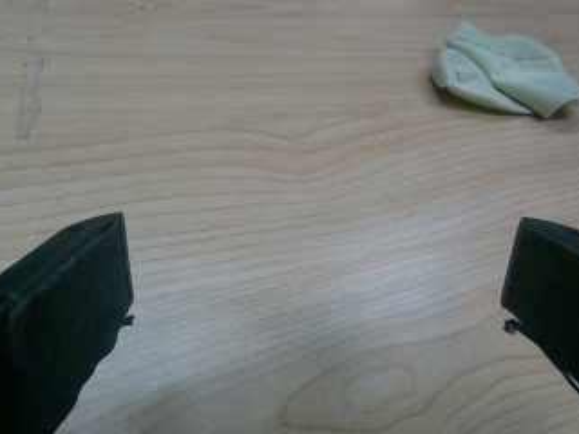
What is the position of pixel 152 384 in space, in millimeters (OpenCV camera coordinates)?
(-39, 48, 110)

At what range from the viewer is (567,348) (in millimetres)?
76

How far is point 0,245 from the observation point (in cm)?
13.2

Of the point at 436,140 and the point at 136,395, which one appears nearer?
the point at 136,395

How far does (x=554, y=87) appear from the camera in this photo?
25.1 cm

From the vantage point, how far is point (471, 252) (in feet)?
0.535

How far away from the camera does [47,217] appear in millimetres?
142

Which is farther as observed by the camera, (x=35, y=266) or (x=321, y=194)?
(x=321, y=194)

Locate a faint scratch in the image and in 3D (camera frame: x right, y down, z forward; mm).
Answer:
[31,82], at (-132, -69, 196)

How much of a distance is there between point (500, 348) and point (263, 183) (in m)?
0.109

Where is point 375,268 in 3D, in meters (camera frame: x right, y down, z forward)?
(0.032, 0.020, 0.150)

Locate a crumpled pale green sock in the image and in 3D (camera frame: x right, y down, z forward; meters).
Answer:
(507, 76), at (0.143, -0.092, 0.259)

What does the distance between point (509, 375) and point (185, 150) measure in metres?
0.153

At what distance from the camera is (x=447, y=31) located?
32.6 centimetres

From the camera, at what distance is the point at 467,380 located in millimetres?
126

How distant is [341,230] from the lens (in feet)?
0.526

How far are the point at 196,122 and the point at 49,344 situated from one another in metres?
0.149

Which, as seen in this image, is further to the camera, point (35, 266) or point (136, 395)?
point (136, 395)

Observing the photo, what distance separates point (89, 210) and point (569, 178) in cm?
23.3
